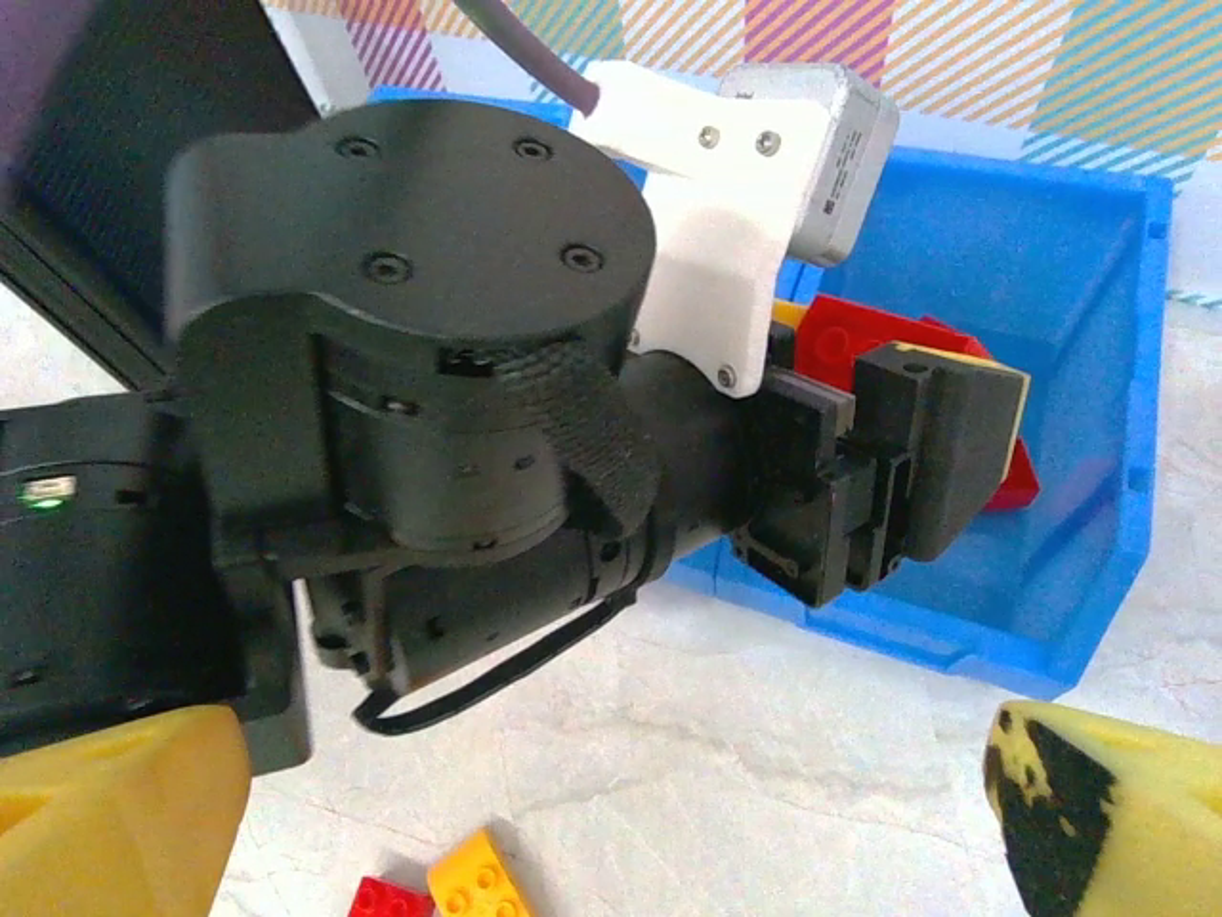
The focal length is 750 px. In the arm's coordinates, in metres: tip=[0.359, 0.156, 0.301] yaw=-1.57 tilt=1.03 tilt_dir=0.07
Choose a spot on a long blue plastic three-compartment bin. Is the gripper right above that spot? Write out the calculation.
Long blue plastic three-compartment bin: at (1037, 258)
Going straight down, the gripper lands at: (684, 886)
Offset right in the image ≈ 0.208 m
Offset up in the image ≈ 0.285 m
Image right, in the arm's axes = (cos(yaw), sin(yaw)) = (cos(-1.57), sin(-1.57)) = (0.001, -1.000)
Image up, in the arm's axes = (-sin(yaw), cos(yaw)) = (1.000, 0.001)
Move = offset right × image right + offset up × image up = 0.208 × (0.001, -1.000) + 0.285 × (1.000, 0.001) = (0.285, -0.208) m
New position = tip + move = (0.359, 0.156) + (0.285, -0.208) = (0.644, -0.052) m
Length of the move = √(0.285² + (-0.208)²) = 0.353 m
Lined up (within 0.02 m)? 0.353 ≥ 0.02, so no
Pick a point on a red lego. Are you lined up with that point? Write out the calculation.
Red lego: at (837, 329)
Going straight down, the gripper lands at: (684, 886)
Offset right in the image ≈ 0.074 m
Offset up in the image ≈ 0.177 m
Image right, in the arm's axes = (cos(yaw), sin(yaw)) = (cos(-1.57), sin(-1.57)) = (0.001, -1.000)
Image up, in the arm's axes = (-sin(yaw), cos(yaw)) = (1.000, 0.001)
Move = offset right × image right + offset up × image up = 0.074 × (0.001, -1.000) + 0.177 × (1.000, 0.001) = (0.177, -0.074) m
New position = tip + move = (0.359, 0.156) + (0.177, -0.074) = (0.536, 0.082) m
Length of the move = √(0.177² + (-0.074)²) = 0.192 m
Lined up (within 0.02 m)? 0.192 ≥ 0.02, so no
